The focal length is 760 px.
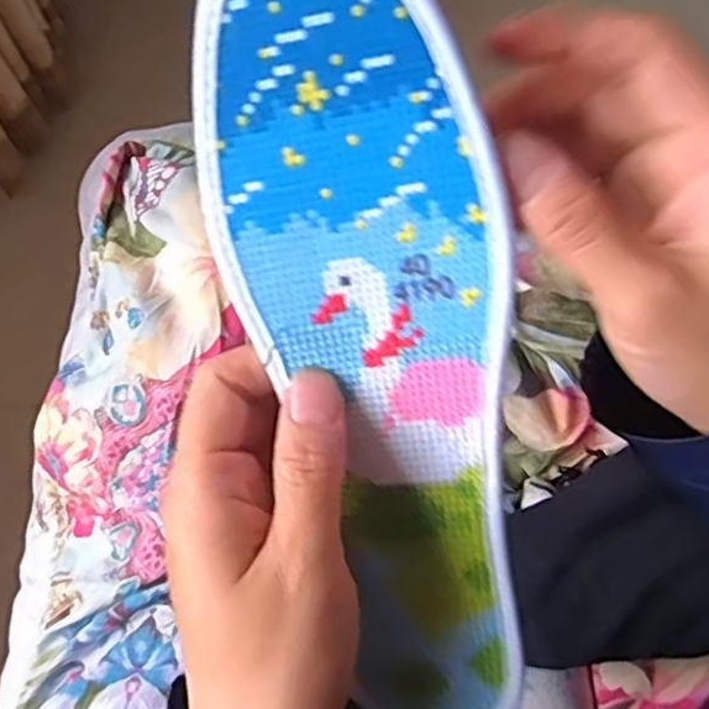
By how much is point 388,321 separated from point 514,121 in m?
0.067

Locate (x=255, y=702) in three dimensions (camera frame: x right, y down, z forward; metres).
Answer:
(-0.025, 0.087, 0.196)

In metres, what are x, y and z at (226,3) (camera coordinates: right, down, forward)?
(-0.032, -0.087, 0.183)

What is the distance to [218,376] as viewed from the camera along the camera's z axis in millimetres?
221

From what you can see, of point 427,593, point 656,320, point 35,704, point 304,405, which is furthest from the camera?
point 35,704

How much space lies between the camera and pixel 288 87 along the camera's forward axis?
19.1 cm

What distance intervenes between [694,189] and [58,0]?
138.0cm

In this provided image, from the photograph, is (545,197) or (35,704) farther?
(35,704)

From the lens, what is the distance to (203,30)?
0.187 m

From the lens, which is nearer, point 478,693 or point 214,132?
point 214,132

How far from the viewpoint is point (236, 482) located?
21.2 cm

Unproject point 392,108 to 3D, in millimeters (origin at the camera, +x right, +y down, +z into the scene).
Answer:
(10, -62, 190)

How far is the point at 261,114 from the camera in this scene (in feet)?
0.639

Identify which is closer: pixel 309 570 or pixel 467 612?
pixel 309 570

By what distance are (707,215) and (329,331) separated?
103 millimetres

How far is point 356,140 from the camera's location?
195 millimetres

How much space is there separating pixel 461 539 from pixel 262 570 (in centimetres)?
6.4

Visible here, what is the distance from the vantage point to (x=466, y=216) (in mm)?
199

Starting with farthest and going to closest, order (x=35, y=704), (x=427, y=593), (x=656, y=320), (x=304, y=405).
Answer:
(x=35, y=704) → (x=427, y=593) → (x=304, y=405) → (x=656, y=320)

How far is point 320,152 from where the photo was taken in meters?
0.198

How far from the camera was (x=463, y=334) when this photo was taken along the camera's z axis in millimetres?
211

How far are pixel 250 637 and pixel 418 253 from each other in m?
0.108

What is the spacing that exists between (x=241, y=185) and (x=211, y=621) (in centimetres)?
11.4
